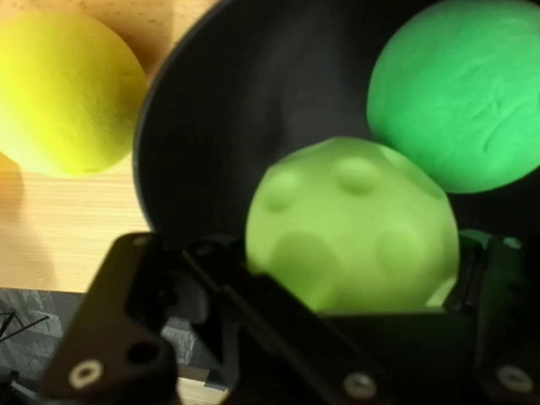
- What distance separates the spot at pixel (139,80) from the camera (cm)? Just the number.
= 16.2
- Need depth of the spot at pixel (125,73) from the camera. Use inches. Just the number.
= 6.1
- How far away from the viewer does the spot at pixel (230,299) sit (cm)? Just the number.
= 9.2
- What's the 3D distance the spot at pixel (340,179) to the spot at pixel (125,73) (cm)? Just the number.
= 9.2
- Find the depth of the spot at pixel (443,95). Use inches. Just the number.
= 4.6
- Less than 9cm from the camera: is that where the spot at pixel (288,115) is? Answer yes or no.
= no
